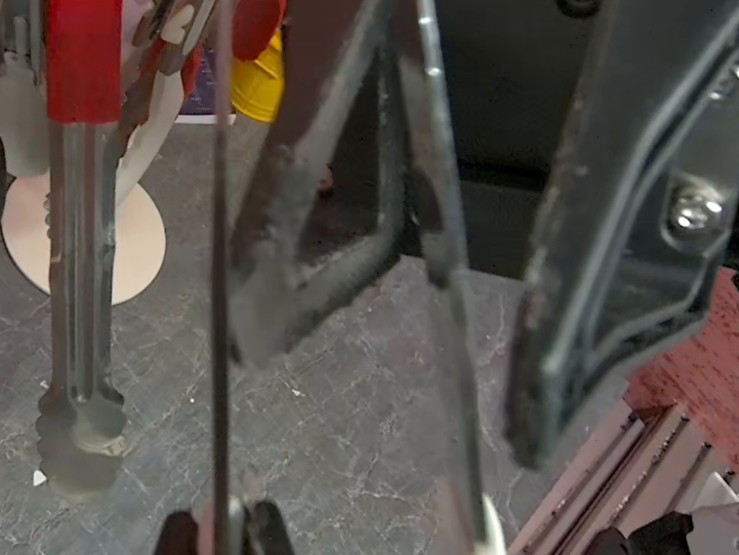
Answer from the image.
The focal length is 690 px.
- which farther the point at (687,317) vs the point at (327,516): The point at (327,516).
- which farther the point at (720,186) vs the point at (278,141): The point at (720,186).
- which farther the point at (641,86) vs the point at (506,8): The point at (506,8).
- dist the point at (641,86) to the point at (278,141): 0.049 metres.
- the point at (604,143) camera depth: 0.094 metres.
